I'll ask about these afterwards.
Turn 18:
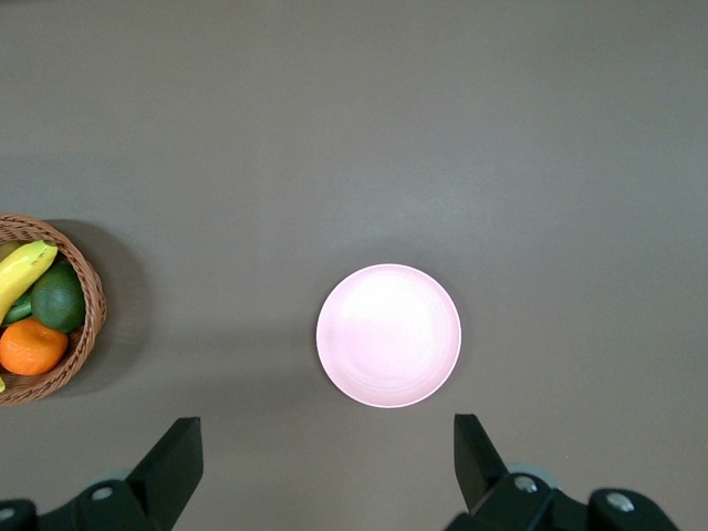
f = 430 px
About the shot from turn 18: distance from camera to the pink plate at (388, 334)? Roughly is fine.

Around 0.60 m.

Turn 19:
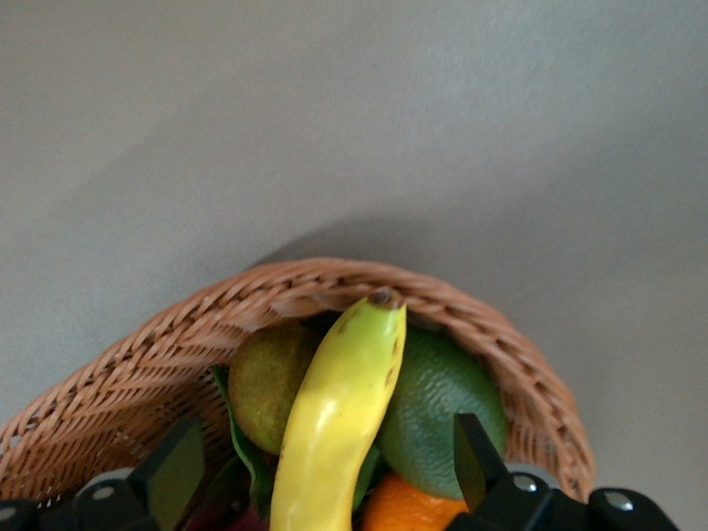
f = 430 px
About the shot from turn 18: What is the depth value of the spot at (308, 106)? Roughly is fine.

Around 0.60 m.

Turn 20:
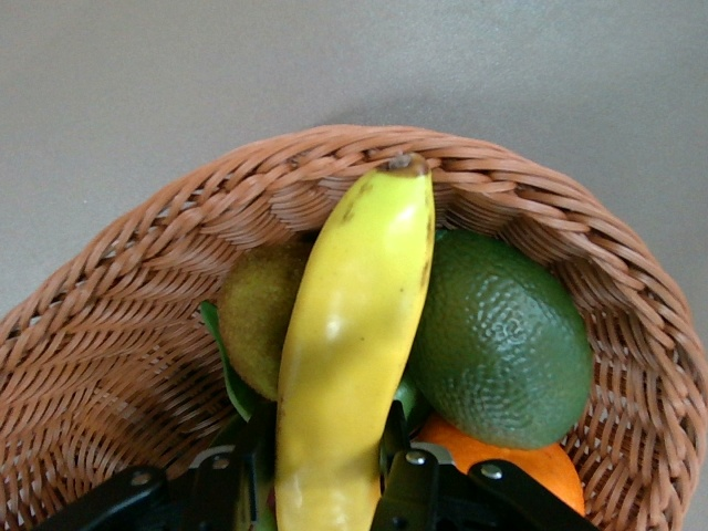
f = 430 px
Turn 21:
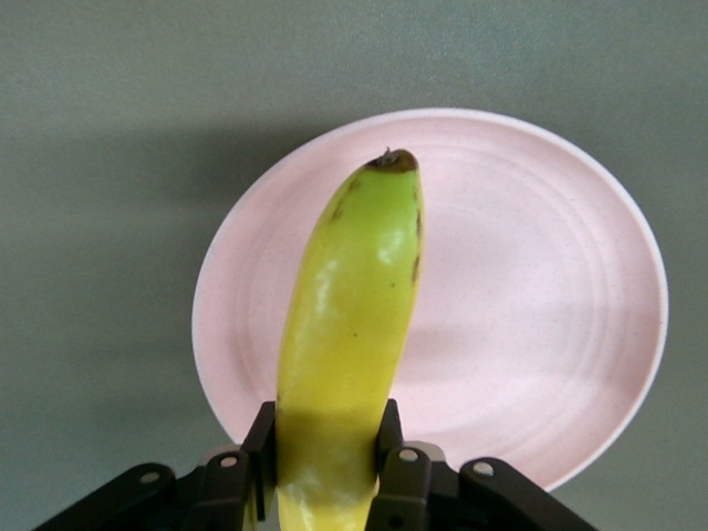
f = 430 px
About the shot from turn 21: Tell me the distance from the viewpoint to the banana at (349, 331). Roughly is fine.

Around 0.12 m.

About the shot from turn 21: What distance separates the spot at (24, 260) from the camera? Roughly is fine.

Around 0.20 m.

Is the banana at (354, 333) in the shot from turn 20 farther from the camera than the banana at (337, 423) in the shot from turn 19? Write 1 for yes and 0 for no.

0

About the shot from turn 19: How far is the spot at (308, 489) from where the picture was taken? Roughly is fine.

Around 0.18 m.

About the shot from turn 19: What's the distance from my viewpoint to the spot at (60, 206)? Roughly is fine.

Around 0.24 m.

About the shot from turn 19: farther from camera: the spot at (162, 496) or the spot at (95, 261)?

The spot at (95, 261).

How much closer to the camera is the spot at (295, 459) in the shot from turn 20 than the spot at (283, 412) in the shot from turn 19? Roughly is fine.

0.06 m.

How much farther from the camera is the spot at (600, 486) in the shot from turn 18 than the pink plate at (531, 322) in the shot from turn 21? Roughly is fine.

0.41 m.

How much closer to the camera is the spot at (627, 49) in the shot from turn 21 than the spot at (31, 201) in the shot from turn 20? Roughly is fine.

0.04 m.

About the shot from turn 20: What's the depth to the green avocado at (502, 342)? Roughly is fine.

Around 0.14 m.

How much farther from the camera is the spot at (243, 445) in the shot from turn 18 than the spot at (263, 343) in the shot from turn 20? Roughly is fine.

0.46 m.

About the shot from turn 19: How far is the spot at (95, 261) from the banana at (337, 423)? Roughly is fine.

Around 0.18 m.

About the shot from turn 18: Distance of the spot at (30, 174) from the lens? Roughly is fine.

Around 0.59 m.

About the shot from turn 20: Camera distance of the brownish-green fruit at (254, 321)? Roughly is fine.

Around 0.15 m.

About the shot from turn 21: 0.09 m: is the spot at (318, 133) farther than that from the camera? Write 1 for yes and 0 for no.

1

